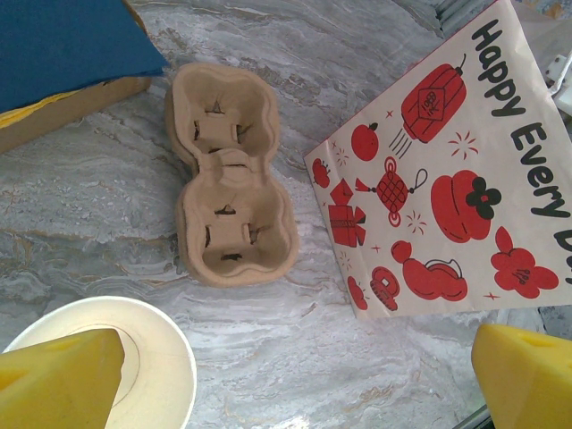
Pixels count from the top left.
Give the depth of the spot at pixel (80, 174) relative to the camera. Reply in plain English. The spot at pixel (80, 174) sits about 313 mm away.
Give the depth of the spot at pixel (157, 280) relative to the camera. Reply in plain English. The spot at pixel (157, 280) sits about 322 mm away.
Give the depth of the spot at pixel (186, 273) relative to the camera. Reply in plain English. The spot at pixel (186, 273) sits about 336 mm away.
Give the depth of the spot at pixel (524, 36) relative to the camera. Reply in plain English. The spot at pixel (524, 36) sits about 218 mm away.
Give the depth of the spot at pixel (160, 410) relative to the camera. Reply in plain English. The spot at pixel (160, 410) sits about 198 mm away.
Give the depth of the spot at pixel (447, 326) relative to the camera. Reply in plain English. The spot at pixel (447, 326) sits about 493 mm away.
